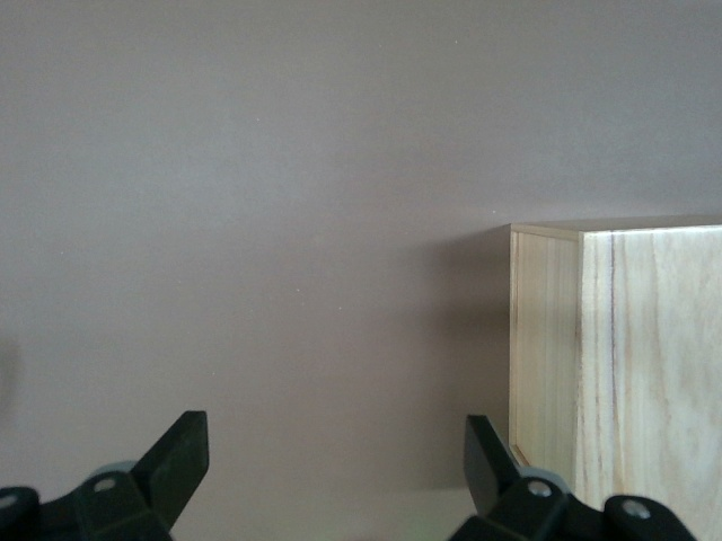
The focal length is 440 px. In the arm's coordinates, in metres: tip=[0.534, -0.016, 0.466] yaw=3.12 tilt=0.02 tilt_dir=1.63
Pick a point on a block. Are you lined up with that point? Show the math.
Block: pixel (615, 378)
Going straight down, the gripper lands at: (357, 282)
Error right in the image ≈ 0.262 m
Error up in the image ≈ -0.074 m
Image right, in the arm's axes = (cos(yaw), sin(yaw)) = (cos(3.12), sin(3.12)) = (-1.000, 0.022)
Image up, in the arm's axes = (-sin(yaw), cos(yaw)) = (-0.022, -1.000)
Move = error right × image right + error up × image up = 0.262 × (-1.000, 0.022) + (-0.074) × (-0.022, -1.000) = (-0.260, 0.080) m
New position = tip + move = (0.534, -0.016) + (-0.260, 0.080) = (0.274, 0.064) m
Distance to move = √((-0.260)² + 0.080²) = 0.272 m
Lined up (within 0.02 m)? 0.272 ≥ 0.02, so no
